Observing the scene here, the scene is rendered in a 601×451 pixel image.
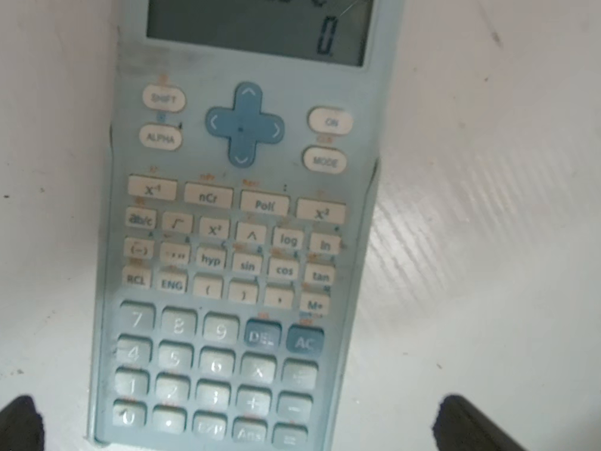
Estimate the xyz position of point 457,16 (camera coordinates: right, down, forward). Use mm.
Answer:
(45, -59, 123)

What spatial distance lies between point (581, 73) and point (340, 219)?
0.276 ft

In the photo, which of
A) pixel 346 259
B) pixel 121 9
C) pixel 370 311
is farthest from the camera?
pixel 370 311

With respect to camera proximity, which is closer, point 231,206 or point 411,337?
point 231,206

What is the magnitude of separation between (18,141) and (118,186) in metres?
0.040

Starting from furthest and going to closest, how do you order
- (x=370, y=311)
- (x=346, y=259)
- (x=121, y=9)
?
(x=370, y=311), (x=346, y=259), (x=121, y=9)

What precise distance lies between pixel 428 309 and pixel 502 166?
49 mm

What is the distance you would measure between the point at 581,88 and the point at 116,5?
0.142 m

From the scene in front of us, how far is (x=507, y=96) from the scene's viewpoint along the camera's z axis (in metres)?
0.130

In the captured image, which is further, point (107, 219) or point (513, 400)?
point (513, 400)

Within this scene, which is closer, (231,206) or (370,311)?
(231,206)

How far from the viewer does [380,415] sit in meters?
0.156

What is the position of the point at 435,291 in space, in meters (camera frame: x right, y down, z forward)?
(0.044, 0.020, 0.145)

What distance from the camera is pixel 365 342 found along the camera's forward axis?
14.8 cm

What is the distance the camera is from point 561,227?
14.3cm

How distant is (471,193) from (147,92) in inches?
4.11

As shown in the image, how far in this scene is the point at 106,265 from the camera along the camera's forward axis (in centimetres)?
11.5

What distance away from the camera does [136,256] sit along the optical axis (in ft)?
0.370

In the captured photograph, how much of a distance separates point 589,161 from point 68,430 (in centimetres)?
19.6

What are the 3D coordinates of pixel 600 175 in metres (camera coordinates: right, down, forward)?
(0.092, -0.016, 0.140)

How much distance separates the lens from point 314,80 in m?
0.109

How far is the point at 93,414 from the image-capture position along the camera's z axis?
12.6cm

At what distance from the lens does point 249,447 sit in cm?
13.4
